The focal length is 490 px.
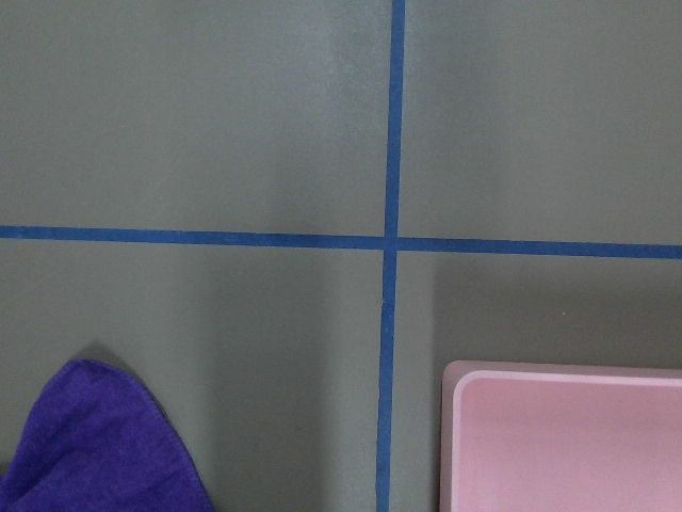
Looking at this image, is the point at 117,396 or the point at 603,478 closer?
the point at 603,478

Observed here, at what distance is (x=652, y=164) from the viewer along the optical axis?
361 millimetres

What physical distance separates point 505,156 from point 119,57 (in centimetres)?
31.2

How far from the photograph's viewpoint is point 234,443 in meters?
0.368

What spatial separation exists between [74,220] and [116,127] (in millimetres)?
80

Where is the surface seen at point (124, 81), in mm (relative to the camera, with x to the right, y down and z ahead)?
(-173, -137, 391)

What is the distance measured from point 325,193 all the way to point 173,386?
18.7 centimetres

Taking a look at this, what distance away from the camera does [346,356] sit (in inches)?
14.41

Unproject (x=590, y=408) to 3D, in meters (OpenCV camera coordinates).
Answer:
(0.176, 0.109, 0.348)

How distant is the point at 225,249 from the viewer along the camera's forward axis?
37.7cm

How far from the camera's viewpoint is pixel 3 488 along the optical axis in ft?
1.185

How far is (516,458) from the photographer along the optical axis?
0.349 metres

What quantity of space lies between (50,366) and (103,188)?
144mm

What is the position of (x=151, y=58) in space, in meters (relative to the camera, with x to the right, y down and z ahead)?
(-0.151, -0.156, 0.391)

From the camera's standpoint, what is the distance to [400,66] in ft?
1.240

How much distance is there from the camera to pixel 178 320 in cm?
37.6

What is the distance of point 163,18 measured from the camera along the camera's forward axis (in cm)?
39.2

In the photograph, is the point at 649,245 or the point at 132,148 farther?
the point at 132,148

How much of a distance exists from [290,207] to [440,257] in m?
0.119

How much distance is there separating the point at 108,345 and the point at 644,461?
1.313 ft
